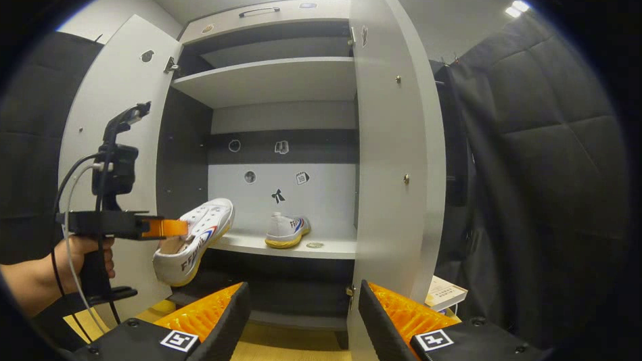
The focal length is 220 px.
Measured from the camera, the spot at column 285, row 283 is 55.6 cm away.
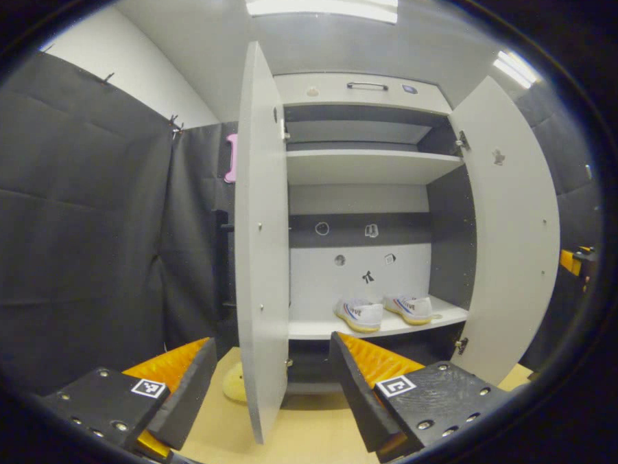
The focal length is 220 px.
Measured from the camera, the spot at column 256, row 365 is 21.4 cm away.
